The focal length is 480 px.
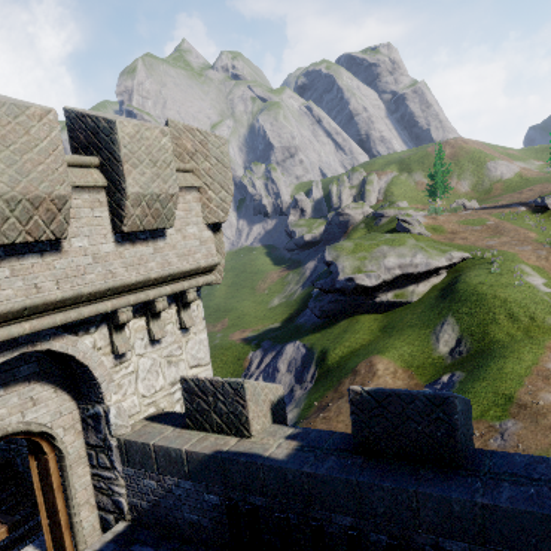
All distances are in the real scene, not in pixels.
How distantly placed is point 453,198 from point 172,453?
262 ft

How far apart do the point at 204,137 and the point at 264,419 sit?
5.99m

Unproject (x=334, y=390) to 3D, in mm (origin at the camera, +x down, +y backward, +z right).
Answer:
(9642, -39878, 4650)

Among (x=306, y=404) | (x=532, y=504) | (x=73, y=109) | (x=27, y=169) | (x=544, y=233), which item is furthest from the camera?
(x=544, y=233)

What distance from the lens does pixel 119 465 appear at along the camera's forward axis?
8140 mm

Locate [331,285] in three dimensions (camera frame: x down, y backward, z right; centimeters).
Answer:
(115, -5166, 560)

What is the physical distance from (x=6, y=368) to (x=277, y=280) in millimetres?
71382

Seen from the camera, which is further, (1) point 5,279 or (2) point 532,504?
(1) point 5,279

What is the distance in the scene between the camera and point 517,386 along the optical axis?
30490 millimetres

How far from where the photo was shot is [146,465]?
7835mm

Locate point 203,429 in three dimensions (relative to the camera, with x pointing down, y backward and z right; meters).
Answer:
(2.66, -7.96, -1.27)

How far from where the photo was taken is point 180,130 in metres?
10.1

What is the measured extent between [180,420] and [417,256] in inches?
1683

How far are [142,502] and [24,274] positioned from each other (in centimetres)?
454

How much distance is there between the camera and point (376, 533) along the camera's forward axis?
6095mm

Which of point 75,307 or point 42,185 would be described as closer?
point 42,185

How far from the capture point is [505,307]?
38.6 m

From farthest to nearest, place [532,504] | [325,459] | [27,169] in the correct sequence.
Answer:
[325,459]
[27,169]
[532,504]

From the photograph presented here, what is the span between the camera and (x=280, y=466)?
6598mm

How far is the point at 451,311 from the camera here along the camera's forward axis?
4094cm

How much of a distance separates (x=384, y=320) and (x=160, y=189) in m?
40.5

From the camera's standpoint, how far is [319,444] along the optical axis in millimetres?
7151

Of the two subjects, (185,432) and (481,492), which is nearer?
(481,492)
